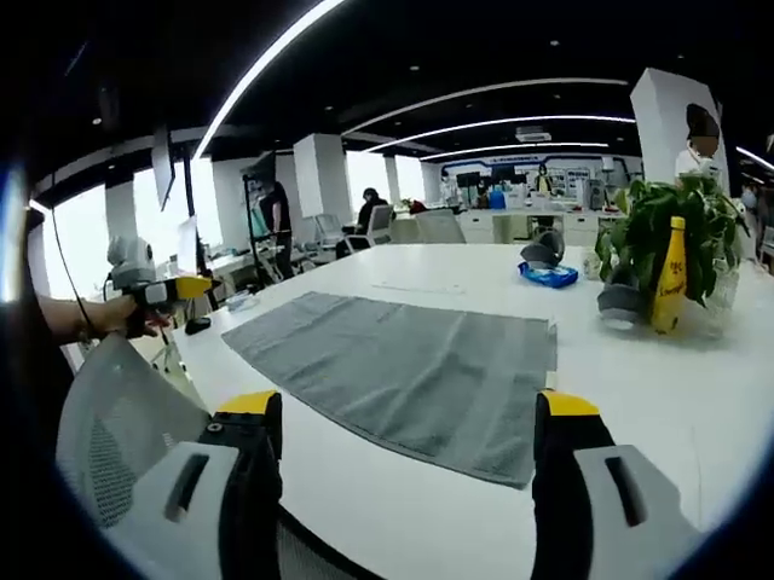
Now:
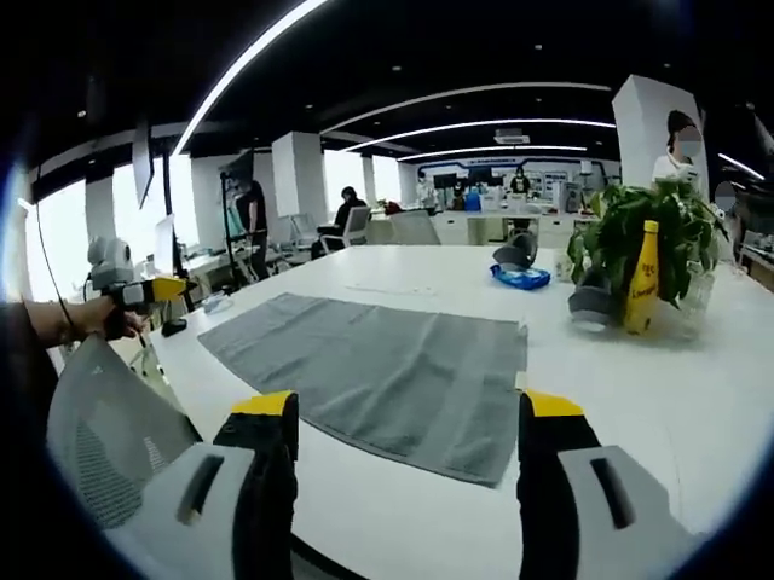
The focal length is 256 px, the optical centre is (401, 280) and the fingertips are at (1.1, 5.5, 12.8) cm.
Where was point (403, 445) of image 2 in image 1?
[431, 445]
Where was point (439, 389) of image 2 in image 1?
[468, 388]
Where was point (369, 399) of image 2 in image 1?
[397, 398]
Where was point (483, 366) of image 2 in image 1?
[512, 365]
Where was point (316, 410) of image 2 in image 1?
[342, 409]
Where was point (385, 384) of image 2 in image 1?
[413, 383]
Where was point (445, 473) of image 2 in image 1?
[473, 473]
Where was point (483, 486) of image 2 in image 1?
[510, 487]
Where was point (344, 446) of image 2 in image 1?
[371, 446]
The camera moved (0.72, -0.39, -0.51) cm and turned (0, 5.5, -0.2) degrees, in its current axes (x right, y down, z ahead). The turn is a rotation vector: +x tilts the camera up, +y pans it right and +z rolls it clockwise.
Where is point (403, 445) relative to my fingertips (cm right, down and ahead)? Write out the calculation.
Same point in image 1: (431, 445)
Lens distortion: too large to triangulate
Depth ≈ 23.2 cm
Right of the camera ≈ 0.2 cm
Down from the camera ≈ 17.6 cm
From the fingertips = (right, down, depth) - fingertips = (0.2, 17.6, 23.2) - (1.1, 5.5, 12.8) = (-0.9, 12.1, 10.4) cm
Between the fingers? no
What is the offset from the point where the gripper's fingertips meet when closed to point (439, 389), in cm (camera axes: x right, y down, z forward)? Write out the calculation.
Same point in image 1: (468, 388)
Lens distortion: small
With the camera's turn undone = (468, 388) rotated by (0, -5.5, 0.2) degrees = (442, 386)
Disparity in x = 442 - 439 = 3 px, too small to triangulate
Depth ≈ 31.5 cm
Right of the camera ≈ 5.1 cm
Down from the camera ≈ 14.5 cm
From the fingertips = (right, down, depth) - fingertips = (5.1, 14.5, 31.5) - (1.1, 5.5, 12.8) = (4.0, 9.0, 18.7) cm
Between the fingers? no
